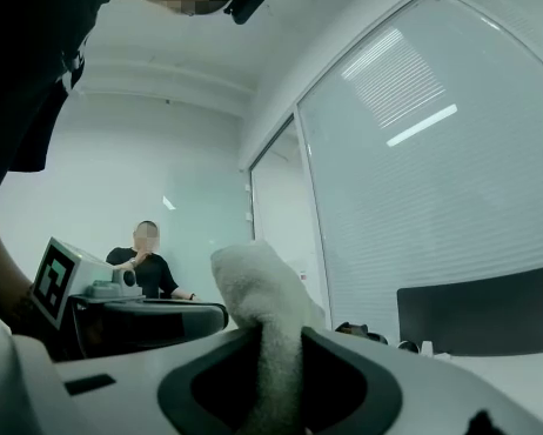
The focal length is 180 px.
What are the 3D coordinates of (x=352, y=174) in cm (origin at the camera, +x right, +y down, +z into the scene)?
(39.5, -22.0, 83.1)

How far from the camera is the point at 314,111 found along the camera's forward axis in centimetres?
111.7

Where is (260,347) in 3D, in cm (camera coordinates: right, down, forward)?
(-0.7, 7.2, 8.3)

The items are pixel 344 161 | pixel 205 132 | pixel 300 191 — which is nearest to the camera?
pixel 344 161

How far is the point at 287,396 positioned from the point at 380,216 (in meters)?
0.774

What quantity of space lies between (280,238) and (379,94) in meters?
1.250

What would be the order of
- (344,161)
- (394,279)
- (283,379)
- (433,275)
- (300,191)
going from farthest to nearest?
(300,191) → (344,161) → (394,279) → (433,275) → (283,379)

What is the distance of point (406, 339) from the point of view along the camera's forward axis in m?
0.445

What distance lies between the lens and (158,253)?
1379 millimetres

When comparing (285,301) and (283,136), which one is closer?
(285,301)

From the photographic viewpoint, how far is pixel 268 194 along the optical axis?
176.4cm

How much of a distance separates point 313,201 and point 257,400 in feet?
3.293

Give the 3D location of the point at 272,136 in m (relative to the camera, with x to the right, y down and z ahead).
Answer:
(0.001, -0.750, 1.607)

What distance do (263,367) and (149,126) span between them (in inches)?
97.58

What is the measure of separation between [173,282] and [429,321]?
5.263ft

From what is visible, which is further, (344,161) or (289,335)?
(344,161)

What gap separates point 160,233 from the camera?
4.754ft

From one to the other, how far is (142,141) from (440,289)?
2552mm

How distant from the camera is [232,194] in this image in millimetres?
1843

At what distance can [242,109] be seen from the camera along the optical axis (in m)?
2.270

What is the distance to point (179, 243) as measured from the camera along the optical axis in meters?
1.480

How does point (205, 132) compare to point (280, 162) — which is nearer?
point (280, 162)

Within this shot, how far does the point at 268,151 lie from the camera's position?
179.9 centimetres
